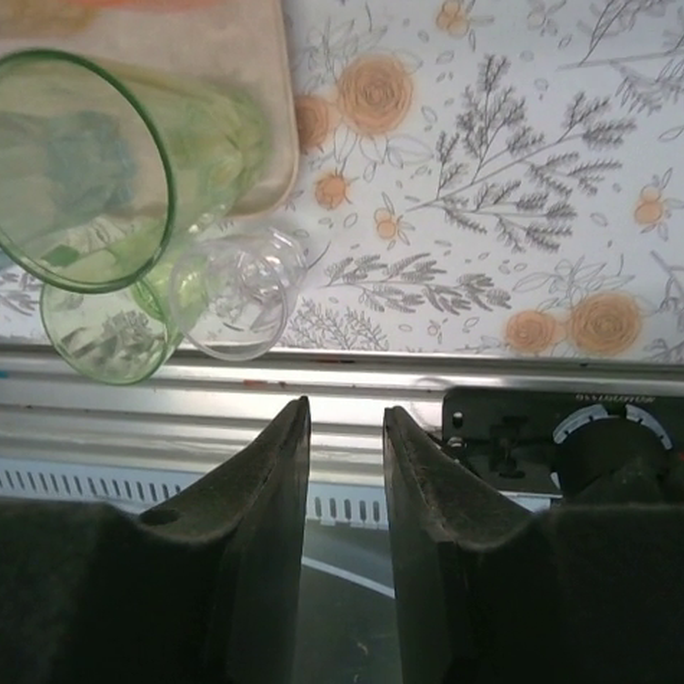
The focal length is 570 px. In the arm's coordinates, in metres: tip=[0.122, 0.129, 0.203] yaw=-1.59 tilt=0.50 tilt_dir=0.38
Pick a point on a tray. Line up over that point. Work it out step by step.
Tray: pixel (229, 42)
Going straight down, the gripper lands at: (424, 243)
Offset right in the image ~ -0.107 m
Offset up in the image ~ 0.105 m
Image right, in the arm's axes = (cos(yaw), sin(yaw)) = (cos(-1.59), sin(-1.59)) = (-0.019, -1.000)
Image up, in the arm's axes = (-sin(yaw), cos(yaw)) = (1.000, -0.019)
Move = offset right * image right + offset up * image up = -0.107 * (-0.019, -1.000) + 0.105 * (1.000, -0.019) = (0.107, 0.105) m
Goal = tip + move = (0.122, 0.129) + (0.107, 0.105) = (0.229, 0.234) m
Length of the move = sqrt(0.107**2 + 0.105**2) = 0.150 m
Lined up already (within 0.02 m)? 0.150 >= 0.02, so no
